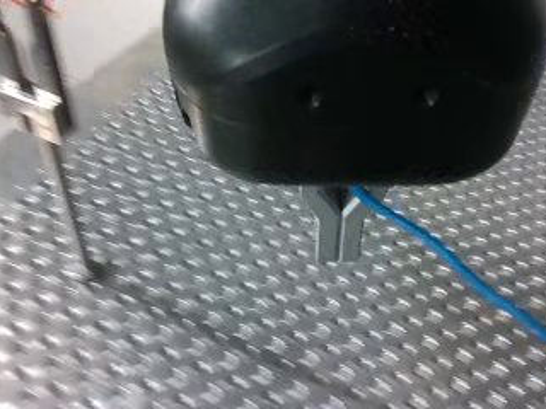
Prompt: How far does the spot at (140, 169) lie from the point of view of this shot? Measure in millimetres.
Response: I'd say 392 millimetres.

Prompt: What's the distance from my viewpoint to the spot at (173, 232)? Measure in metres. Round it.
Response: That's 0.35 metres.

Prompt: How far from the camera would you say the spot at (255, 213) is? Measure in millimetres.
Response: The spot at (255, 213) sits about 369 millimetres away.

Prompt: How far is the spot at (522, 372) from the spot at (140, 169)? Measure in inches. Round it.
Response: I get 11 inches.

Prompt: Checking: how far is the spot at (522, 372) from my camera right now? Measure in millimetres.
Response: I'd estimate 290 millimetres.

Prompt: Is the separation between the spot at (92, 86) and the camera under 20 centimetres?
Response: No

